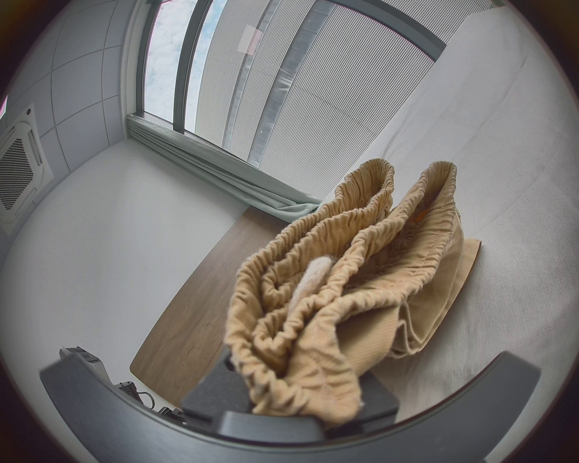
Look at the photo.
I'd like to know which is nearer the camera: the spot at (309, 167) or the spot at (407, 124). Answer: The spot at (407, 124)
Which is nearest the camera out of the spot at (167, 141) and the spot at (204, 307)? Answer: The spot at (204, 307)
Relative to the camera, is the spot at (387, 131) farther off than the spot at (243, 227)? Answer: No
